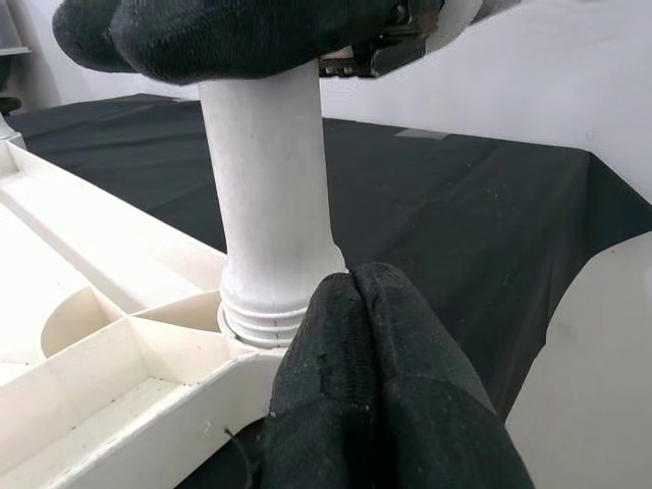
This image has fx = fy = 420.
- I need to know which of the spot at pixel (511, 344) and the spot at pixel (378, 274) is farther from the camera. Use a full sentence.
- Depth comparison of the spot at pixel (511, 344) and the spot at pixel (378, 274): the farther is the spot at pixel (511, 344).
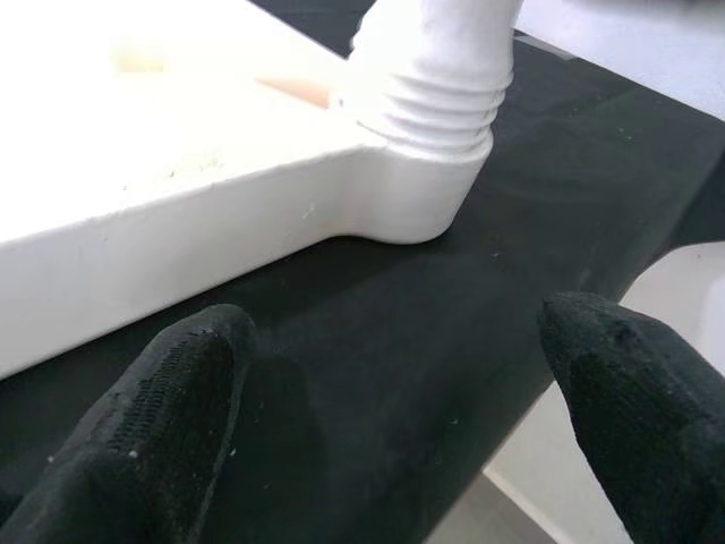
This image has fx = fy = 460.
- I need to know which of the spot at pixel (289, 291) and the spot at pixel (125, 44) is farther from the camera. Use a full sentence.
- Depth comparison of the spot at pixel (289, 291) and the spot at pixel (125, 44): the farther is the spot at pixel (125, 44).
